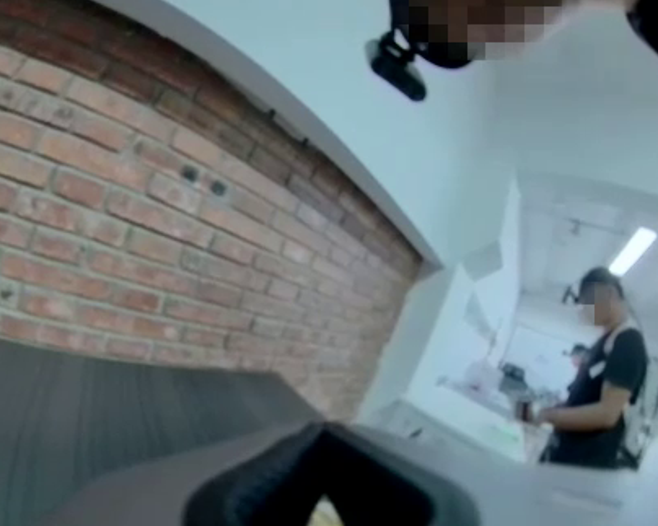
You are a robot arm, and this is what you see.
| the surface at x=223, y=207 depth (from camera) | 53.3 centimetres |
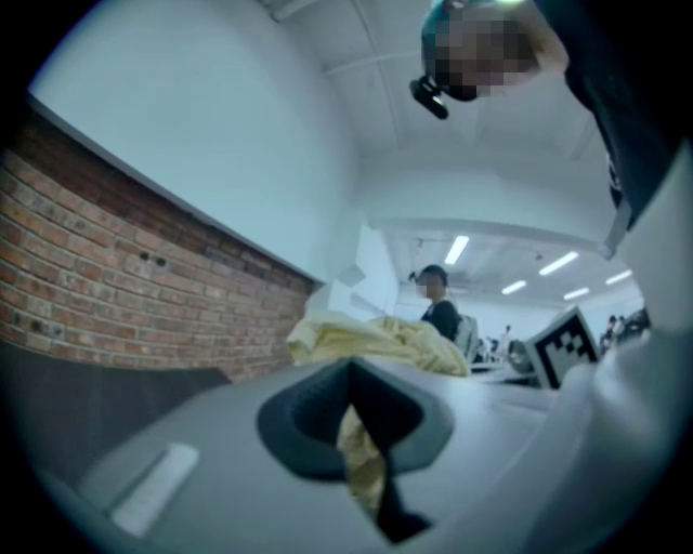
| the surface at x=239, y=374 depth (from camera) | 74.6 centimetres |
